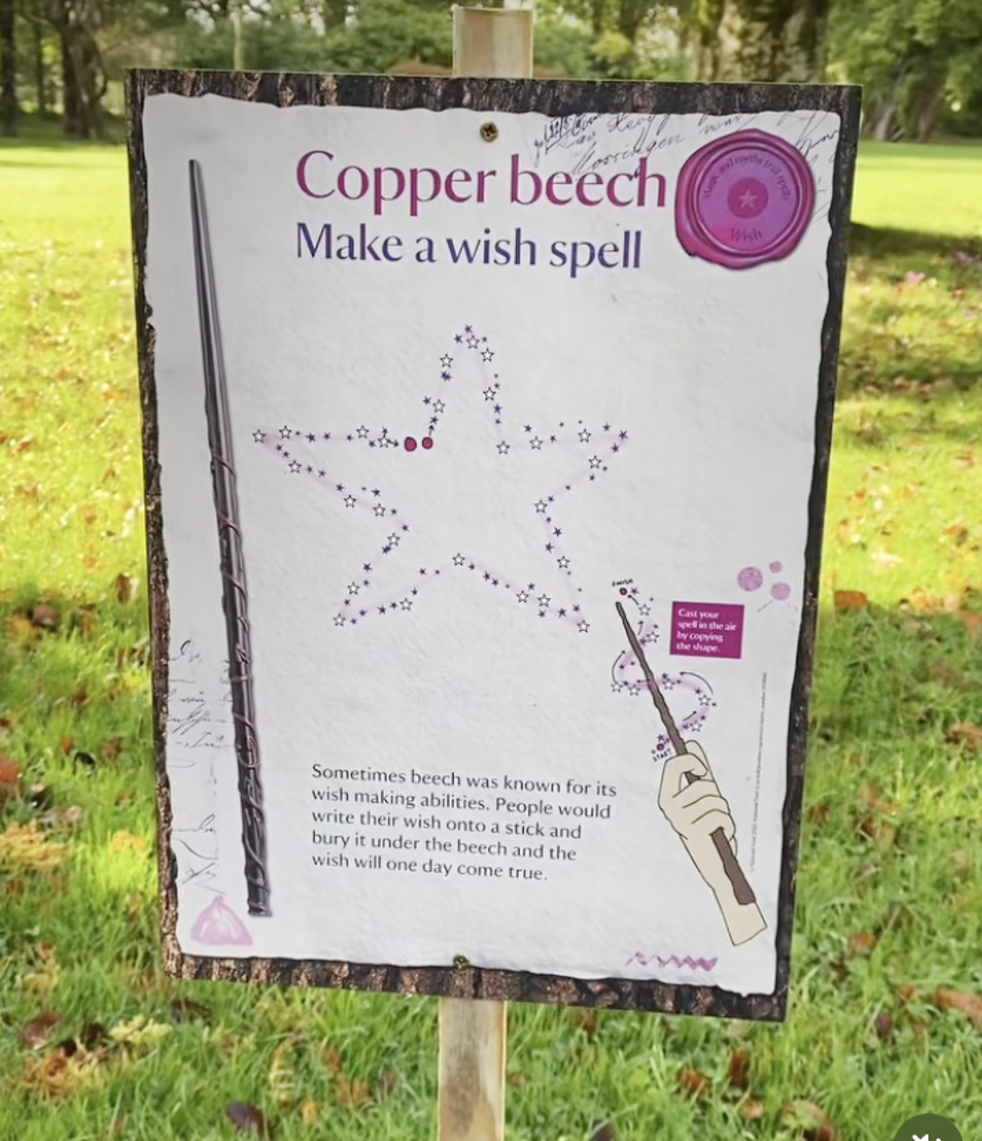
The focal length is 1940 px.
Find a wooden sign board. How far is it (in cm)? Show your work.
Location: (487, 525)
Endpoints: (480, 85), (487, 993)
Apparent size = √((487 - 480)² + (993 - 85)²) = 908 px
True size ≈ 42.0 cm
Distance = focal length · true size / apparent size = 1940 · 42.0 / 908 = 89.7 cm
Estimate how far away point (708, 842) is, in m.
0.93
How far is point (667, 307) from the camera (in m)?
0.87
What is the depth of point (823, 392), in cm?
87.2
